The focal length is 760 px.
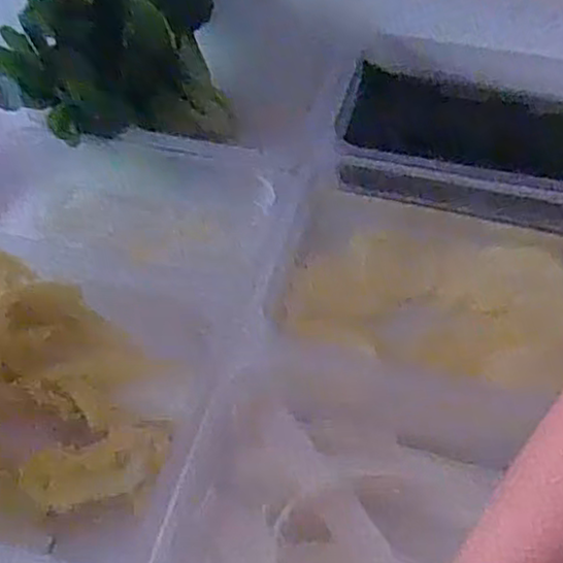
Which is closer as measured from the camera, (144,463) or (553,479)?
(553,479)

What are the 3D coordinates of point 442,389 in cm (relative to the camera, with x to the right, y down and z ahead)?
(14.4, 9.6, 68.0)

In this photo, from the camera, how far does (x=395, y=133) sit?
1.017 m

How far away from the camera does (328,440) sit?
640 millimetres

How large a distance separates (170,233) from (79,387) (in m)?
0.207

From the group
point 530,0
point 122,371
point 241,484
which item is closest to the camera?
point 241,484

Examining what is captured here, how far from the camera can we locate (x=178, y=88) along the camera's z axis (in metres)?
0.927

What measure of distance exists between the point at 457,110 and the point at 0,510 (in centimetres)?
72.3

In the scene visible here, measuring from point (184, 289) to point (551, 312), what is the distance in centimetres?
35.2

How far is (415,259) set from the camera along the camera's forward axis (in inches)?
30.40

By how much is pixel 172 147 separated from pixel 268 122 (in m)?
0.171

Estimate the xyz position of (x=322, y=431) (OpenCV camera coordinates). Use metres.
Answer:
(0.034, 0.126, 0.645)

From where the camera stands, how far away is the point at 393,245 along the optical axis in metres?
0.779

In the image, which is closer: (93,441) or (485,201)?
(93,441)

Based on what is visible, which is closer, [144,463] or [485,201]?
[144,463]

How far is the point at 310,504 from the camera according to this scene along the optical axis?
60.0 centimetres

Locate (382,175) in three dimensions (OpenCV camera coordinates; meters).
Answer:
(0.107, -0.113, 0.804)

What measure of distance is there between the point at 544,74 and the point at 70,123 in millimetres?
586

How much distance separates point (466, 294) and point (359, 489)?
23.9 cm

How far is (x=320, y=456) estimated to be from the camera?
629mm

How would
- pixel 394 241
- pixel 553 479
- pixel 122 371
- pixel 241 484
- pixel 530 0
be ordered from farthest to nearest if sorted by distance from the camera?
pixel 530 0 → pixel 394 241 → pixel 122 371 → pixel 241 484 → pixel 553 479

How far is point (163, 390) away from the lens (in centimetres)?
68.0

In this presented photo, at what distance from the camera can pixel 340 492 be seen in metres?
0.606
